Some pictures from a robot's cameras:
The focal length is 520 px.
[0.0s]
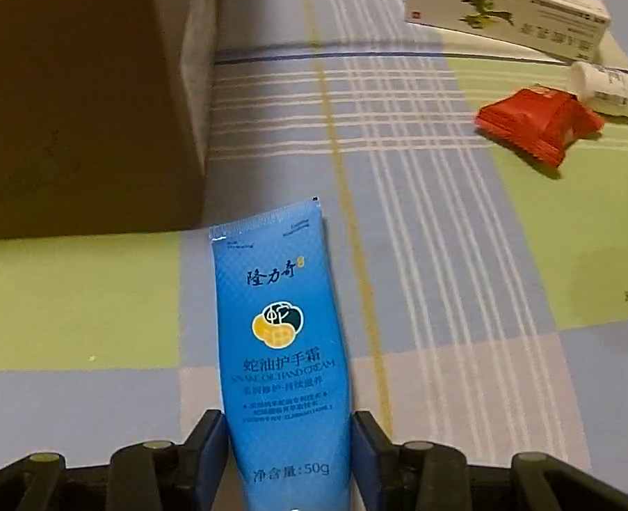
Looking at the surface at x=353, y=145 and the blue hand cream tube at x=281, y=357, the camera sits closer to the blue hand cream tube at x=281, y=357.
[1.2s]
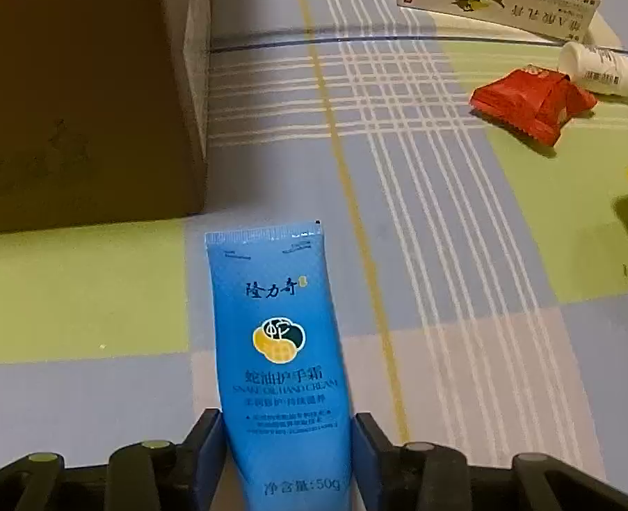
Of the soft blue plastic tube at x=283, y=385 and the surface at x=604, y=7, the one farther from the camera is the surface at x=604, y=7.
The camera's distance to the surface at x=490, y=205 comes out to 219 mm.
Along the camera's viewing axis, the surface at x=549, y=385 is 176 mm out.
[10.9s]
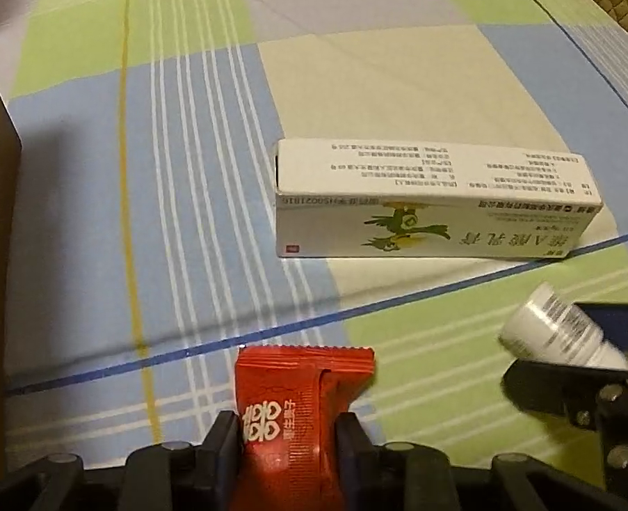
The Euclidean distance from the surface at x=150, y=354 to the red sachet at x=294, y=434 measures 67 mm.
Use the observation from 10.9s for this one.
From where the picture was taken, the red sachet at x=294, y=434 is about 138 mm away.
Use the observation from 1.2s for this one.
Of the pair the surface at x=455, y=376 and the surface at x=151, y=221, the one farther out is the surface at x=151, y=221.
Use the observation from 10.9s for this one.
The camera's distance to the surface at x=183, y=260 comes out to 198 mm.
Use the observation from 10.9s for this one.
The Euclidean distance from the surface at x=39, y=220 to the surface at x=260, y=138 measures 107 mm.
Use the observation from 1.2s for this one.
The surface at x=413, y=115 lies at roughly 244 mm from the camera.
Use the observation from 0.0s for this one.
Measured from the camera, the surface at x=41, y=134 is 150 mm away.
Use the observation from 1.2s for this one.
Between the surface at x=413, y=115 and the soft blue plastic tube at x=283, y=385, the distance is 153 mm.
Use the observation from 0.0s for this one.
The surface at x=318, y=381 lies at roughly 151 mm from the camera.
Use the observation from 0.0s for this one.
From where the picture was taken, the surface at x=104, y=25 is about 119 mm away.
